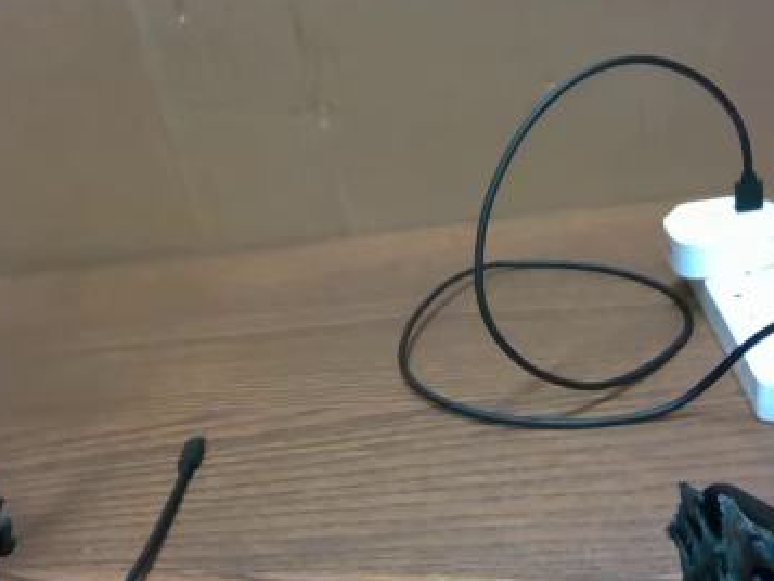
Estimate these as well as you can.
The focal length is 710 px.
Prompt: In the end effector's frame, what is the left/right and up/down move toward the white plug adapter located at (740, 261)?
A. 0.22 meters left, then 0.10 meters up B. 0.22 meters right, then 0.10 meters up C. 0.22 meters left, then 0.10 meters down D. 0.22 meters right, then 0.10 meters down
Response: D. 0.22 meters right, then 0.10 meters down

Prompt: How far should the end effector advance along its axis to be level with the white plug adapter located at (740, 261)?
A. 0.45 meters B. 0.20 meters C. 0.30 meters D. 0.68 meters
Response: C. 0.30 meters

